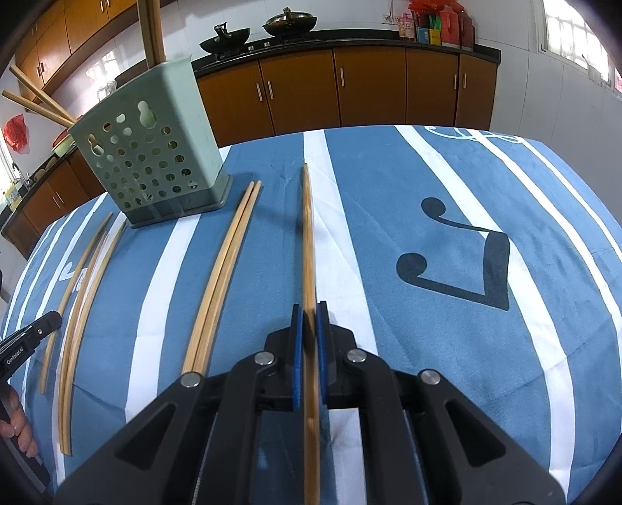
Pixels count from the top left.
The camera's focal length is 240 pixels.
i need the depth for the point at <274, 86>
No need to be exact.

1.01 metres

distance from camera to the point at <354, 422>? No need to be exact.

0.09 metres

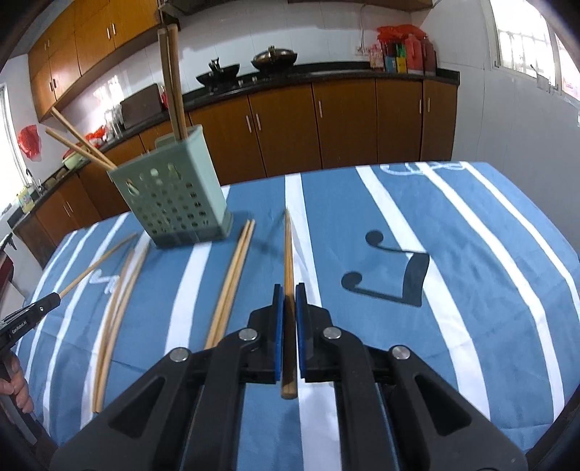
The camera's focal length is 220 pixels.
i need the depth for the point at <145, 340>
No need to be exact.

0.19 metres

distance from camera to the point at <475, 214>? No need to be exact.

0.25 metres

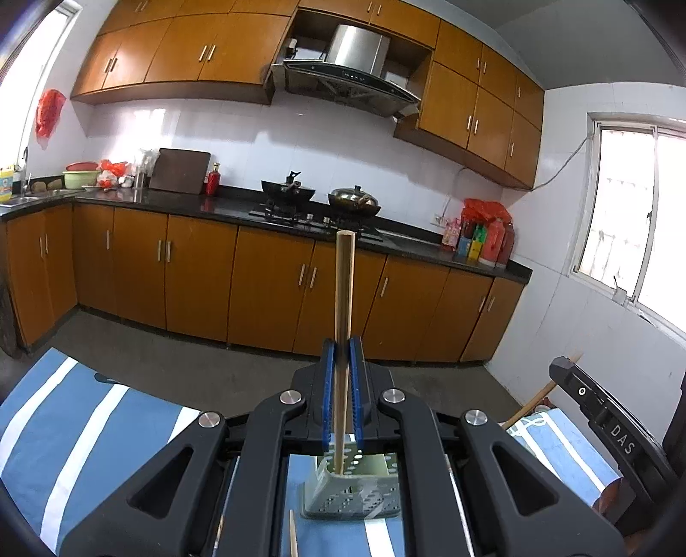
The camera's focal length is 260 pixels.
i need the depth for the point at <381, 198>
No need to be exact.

1.82 metres

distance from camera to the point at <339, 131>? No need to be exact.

1.61 metres

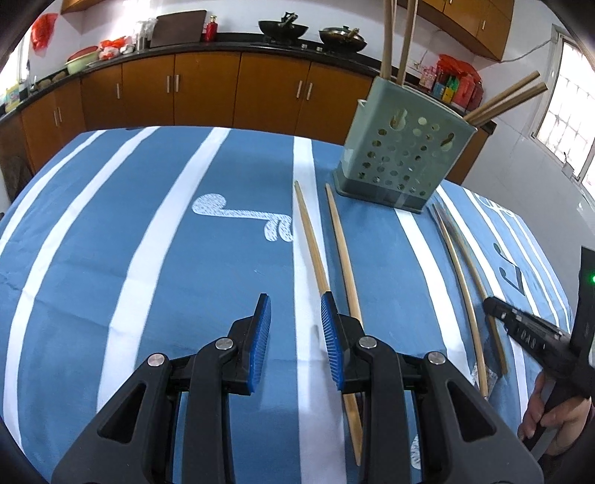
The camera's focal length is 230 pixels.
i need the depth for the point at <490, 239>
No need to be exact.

0.30 metres

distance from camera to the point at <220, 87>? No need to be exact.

1.02 metres

